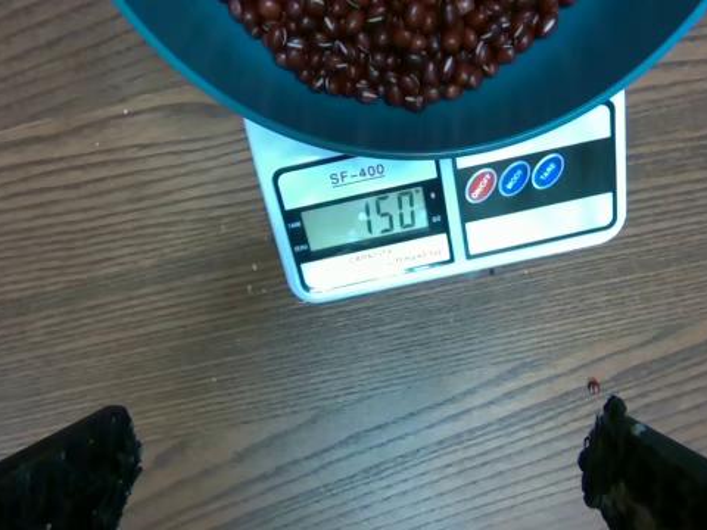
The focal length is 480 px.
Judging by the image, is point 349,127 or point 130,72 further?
point 130,72

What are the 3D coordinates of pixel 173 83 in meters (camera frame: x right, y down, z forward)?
(-0.078, -0.079, 0.210)

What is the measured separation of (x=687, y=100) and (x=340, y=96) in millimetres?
163

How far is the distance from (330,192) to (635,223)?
146 millimetres

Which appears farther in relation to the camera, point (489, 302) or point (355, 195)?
point (489, 302)

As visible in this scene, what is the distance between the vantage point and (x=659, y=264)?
0.23 metres

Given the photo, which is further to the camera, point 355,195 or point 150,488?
point 150,488

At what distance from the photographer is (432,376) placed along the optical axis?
0.24 meters

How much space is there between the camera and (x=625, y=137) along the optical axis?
21.4cm

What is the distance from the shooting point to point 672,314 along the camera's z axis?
0.23 metres

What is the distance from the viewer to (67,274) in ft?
0.75

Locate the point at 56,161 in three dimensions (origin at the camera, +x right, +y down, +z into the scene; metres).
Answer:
(-0.133, -0.047, 0.218)

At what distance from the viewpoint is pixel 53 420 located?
0.810 ft

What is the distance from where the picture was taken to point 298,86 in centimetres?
16.0

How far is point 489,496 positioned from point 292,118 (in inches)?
8.98

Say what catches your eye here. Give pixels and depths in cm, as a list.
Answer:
- scale (545, 218): 20.7 cm

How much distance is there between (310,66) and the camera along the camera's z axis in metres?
0.16

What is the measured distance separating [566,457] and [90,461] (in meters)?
0.24
